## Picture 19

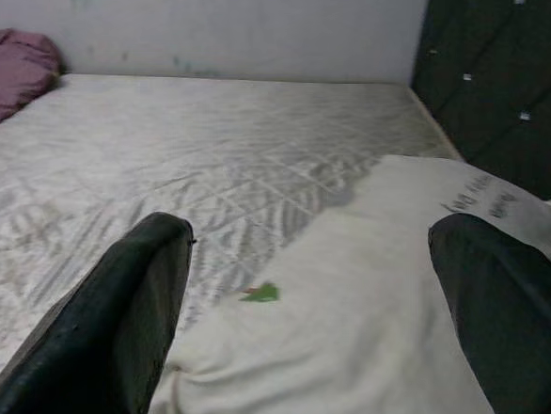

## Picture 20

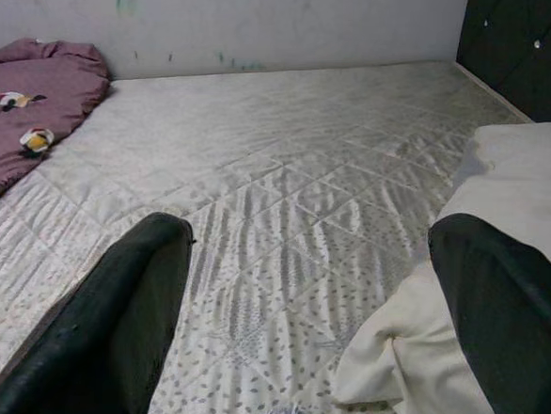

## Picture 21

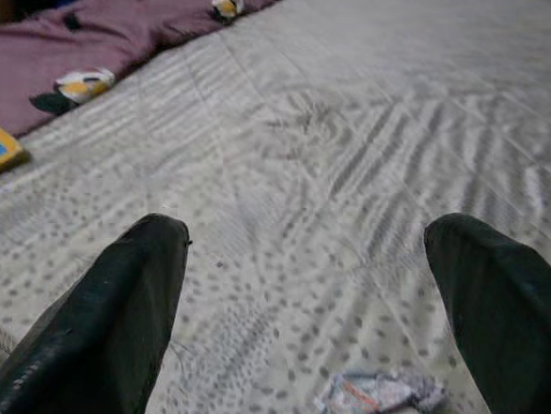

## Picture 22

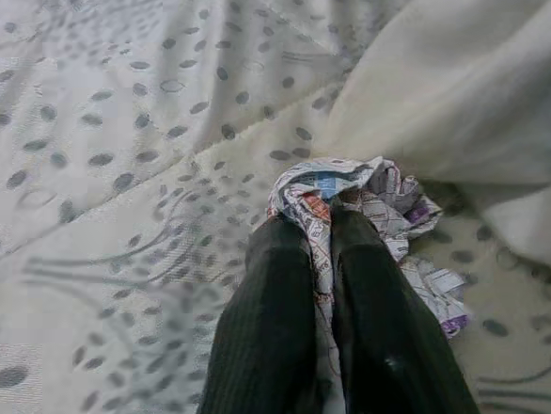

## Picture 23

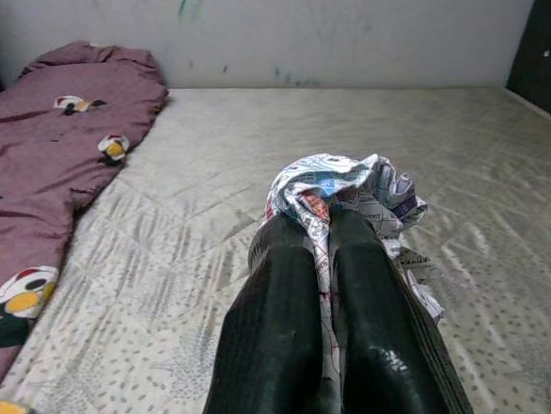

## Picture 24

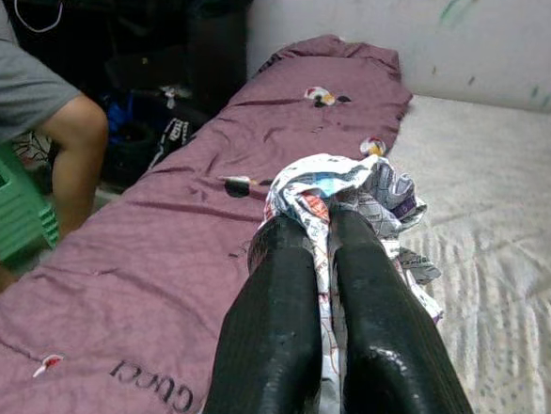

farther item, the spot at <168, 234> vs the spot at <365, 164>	the spot at <168, 234>
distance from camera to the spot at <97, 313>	50.2cm
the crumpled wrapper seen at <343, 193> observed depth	9.4cm
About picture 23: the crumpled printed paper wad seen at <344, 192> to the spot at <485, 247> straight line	69.3cm
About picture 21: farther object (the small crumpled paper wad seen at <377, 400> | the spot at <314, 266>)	the spot at <314, 266>
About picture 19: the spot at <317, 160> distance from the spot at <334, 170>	5.9cm
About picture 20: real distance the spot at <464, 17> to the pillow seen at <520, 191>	104.8cm
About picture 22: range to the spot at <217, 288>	11.2cm
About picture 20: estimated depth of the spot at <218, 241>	68.1cm
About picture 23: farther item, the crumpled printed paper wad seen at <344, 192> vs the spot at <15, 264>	the spot at <15, 264>
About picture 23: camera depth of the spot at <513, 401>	45.3cm
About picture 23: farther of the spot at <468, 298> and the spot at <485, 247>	the spot at <485, 247>
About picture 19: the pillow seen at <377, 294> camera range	37.9cm
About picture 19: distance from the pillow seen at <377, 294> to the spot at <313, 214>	38.5cm
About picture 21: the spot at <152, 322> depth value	7.8cm
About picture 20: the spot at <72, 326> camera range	5.9cm
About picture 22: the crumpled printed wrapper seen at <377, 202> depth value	10.9cm
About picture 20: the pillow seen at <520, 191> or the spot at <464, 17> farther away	the spot at <464, 17>
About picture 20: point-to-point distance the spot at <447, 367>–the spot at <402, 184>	46.7cm
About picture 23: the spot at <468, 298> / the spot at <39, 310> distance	64.3cm
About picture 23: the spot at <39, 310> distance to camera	56.8cm
